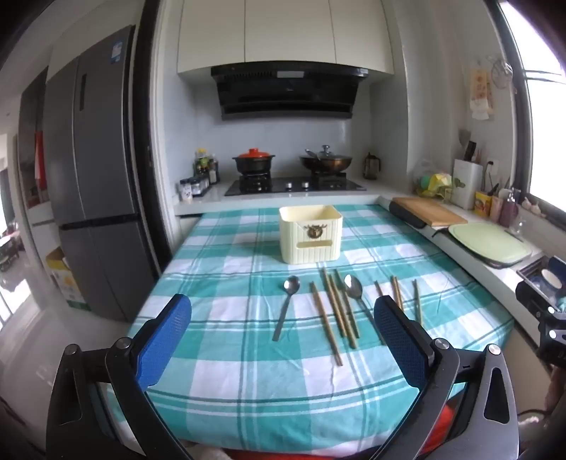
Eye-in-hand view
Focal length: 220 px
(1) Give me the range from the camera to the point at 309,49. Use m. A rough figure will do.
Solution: About 0.87 m.
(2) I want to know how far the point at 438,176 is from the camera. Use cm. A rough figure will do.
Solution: About 86 cm.
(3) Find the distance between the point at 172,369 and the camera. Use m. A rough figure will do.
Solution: About 0.28 m.
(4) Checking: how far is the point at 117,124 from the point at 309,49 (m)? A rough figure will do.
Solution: About 1.07 m.
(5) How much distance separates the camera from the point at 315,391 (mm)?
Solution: About 257 mm.
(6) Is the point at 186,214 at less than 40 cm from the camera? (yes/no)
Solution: No.
